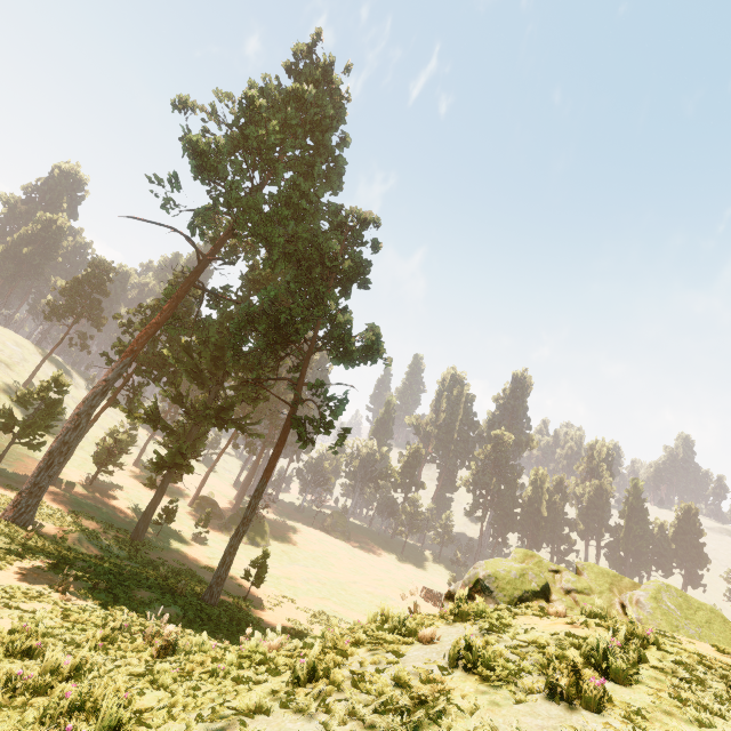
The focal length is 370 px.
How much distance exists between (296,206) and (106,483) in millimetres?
45150

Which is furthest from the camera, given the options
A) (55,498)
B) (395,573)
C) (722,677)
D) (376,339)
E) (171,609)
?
(395,573)

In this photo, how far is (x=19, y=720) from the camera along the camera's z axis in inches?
162

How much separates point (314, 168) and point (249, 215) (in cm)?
726

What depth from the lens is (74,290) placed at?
60812 millimetres

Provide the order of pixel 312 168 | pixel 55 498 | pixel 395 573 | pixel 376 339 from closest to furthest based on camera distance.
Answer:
pixel 376 339
pixel 312 168
pixel 55 498
pixel 395 573

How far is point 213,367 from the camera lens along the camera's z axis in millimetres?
33688

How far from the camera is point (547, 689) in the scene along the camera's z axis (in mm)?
4152

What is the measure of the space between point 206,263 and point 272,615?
87.2ft

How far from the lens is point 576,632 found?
6078 mm

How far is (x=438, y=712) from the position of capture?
4039 mm

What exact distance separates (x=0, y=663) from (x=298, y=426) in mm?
16281

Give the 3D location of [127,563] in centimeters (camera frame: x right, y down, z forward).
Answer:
(-1468, 1222, 2253)

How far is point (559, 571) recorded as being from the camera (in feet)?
36.3

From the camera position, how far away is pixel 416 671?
5012 mm

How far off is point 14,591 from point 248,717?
1312 centimetres

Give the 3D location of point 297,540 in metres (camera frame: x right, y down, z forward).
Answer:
(-11.51, 29.70, 61.91)

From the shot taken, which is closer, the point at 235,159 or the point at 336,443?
the point at 336,443

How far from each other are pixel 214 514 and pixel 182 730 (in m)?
57.8

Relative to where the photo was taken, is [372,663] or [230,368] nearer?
[372,663]

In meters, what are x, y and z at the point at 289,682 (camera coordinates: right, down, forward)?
(-1.06, 4.44, 5.12)

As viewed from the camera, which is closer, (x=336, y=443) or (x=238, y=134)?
(x=336, y=443)

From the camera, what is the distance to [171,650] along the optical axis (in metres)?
7.64
